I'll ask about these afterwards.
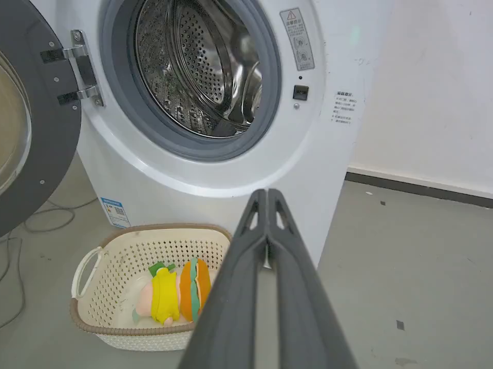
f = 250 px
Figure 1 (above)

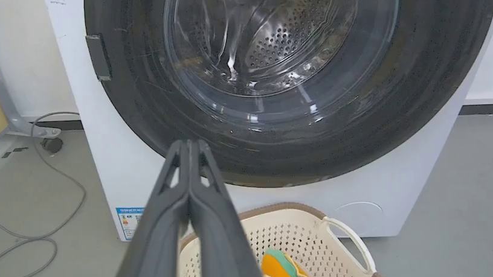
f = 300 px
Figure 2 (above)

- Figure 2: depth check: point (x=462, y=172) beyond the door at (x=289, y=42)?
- yes
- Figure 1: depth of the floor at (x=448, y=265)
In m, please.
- 0.675 m or so.
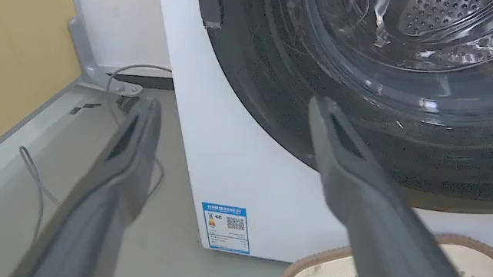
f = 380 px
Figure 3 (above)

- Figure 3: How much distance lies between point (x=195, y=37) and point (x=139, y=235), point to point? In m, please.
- Approximately 0.457 m.
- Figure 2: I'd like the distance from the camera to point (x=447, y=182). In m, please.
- Looks like 0.884 m.
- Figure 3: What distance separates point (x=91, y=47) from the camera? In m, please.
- The depth is 1.083 m.
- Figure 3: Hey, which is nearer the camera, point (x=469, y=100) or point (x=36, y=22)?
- Point (x=469, y=100) is the nearer one.
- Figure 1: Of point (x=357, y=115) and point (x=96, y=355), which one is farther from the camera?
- That would be point (x=96, y=355).
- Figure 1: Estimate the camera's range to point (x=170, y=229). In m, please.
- Roughly 0.611 m.
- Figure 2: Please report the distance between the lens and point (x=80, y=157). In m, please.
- Somewhere near 0.926 m.
